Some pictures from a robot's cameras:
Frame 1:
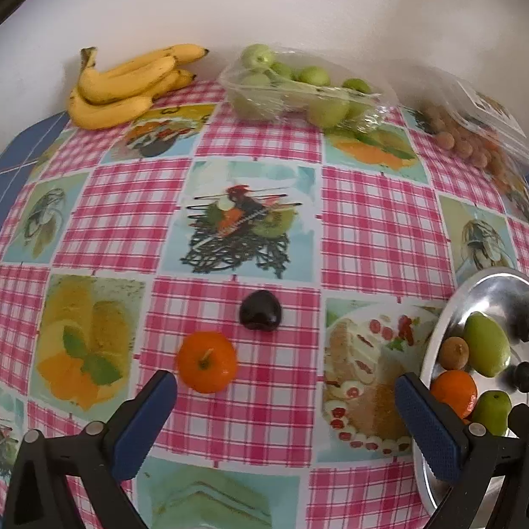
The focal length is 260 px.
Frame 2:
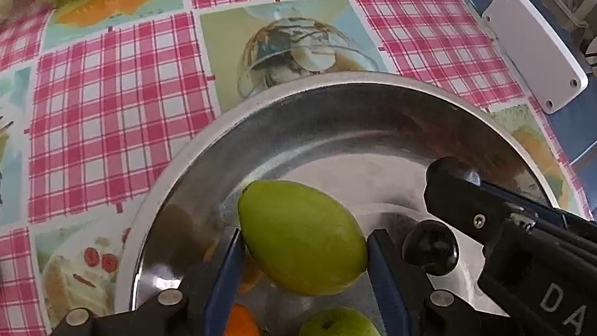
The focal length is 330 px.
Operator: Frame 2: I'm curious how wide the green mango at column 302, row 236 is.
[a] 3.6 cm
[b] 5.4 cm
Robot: a
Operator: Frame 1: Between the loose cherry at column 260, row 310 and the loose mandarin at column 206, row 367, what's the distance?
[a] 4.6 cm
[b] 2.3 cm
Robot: a
